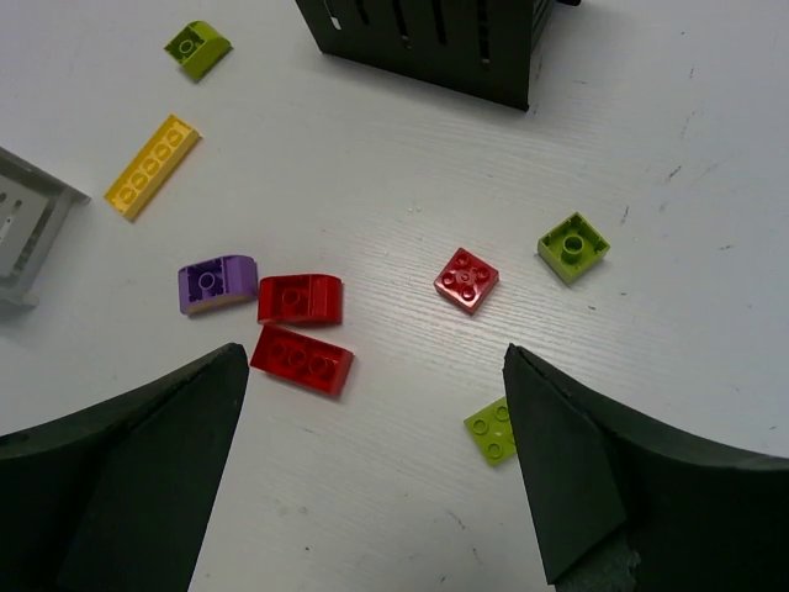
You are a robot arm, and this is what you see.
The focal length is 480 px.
Hey, is the hand aimed at the red square brick at (466, 280) to within about 2 inches? Write 1 for yes and 0 for no. Answer: 0
left or right of the gripper, the purple brick at (217, 283)? Answer: Left.
Going 3 inches along the direction the fingers point: short of the purple brick at (217, 283) still? Write 1 for yes and 0 for no. Answer: 1
Along the gripper's pointing direction, how far is the fingertip plane from the red square brick at (466, 280)? Answer: 5.3 inches.
